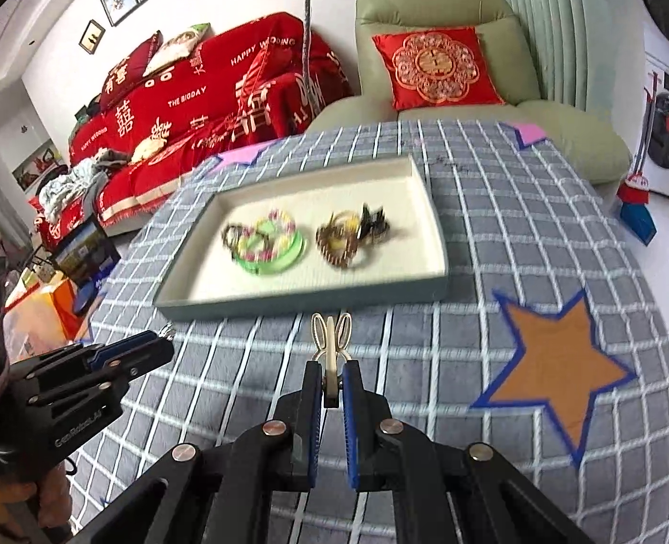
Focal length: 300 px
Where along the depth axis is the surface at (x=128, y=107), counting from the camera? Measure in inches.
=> 57.2 inches
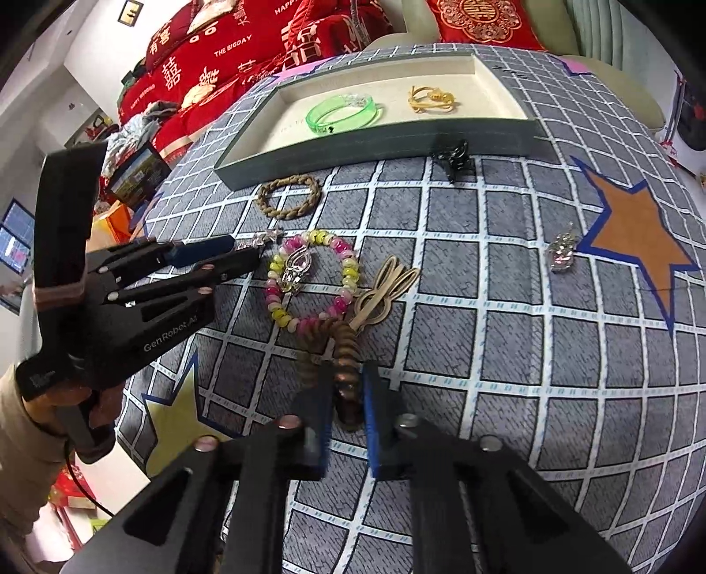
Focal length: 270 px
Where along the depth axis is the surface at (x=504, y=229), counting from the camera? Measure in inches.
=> 5.6 inches
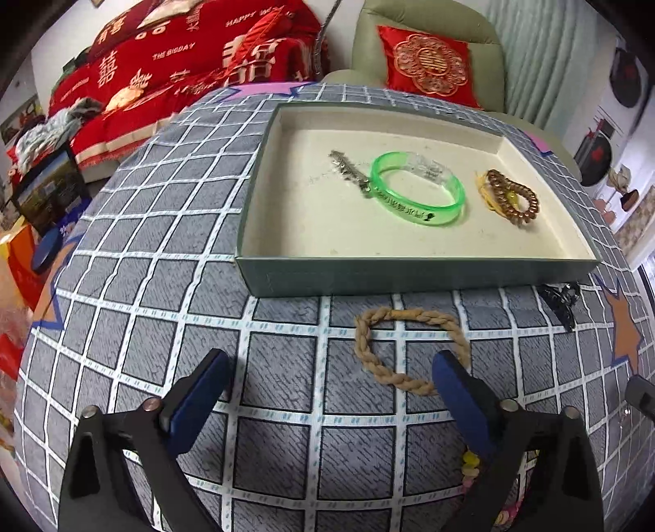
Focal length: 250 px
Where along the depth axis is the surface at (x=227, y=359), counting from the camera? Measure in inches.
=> 4.1 inches
